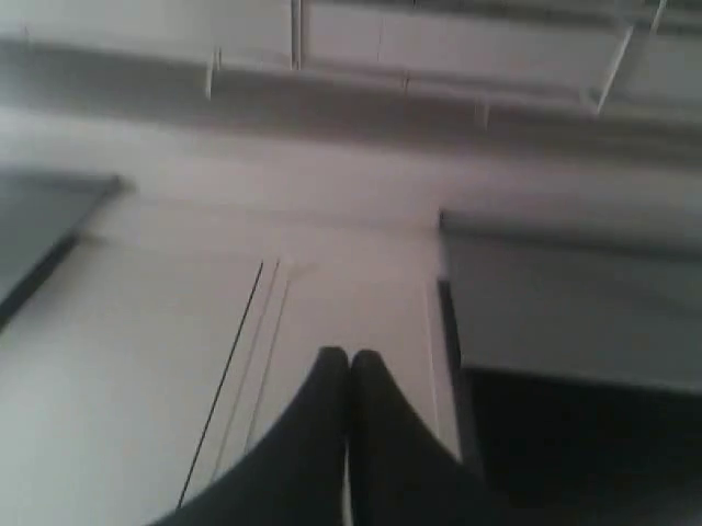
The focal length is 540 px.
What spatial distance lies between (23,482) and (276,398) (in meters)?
0.260

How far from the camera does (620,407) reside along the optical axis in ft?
2.331

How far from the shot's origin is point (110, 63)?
0.819 meters

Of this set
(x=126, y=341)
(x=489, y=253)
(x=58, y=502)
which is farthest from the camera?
(x=489, y=253)

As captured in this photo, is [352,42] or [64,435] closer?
[64,435]

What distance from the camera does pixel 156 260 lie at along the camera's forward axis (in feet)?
2.728

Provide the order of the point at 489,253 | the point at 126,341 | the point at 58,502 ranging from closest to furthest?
the point at 58,502 → the point at 126,341 → the point at 489,253

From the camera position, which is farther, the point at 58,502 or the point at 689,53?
the point at 689,53

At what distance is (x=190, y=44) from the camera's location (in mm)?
781

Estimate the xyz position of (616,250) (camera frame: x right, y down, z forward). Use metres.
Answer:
(0.457, 0.020, 0.931)

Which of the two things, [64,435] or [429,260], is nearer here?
[64,435]

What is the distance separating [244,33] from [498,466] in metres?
0.648

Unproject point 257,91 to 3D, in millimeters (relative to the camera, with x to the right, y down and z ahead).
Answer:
(-144, -231, 849)

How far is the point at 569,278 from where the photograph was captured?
0.851 m

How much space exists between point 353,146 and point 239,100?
0.194m

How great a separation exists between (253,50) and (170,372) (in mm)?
455

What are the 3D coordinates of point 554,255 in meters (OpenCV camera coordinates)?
(0.340, 0.029, 0.902)

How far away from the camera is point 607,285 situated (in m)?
0.845

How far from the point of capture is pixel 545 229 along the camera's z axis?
0.942 meters

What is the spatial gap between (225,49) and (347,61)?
0.176 meters

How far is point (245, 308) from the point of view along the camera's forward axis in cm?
76.4

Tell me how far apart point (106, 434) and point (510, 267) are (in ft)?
1.998

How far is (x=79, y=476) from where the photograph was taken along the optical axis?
535 millimetres
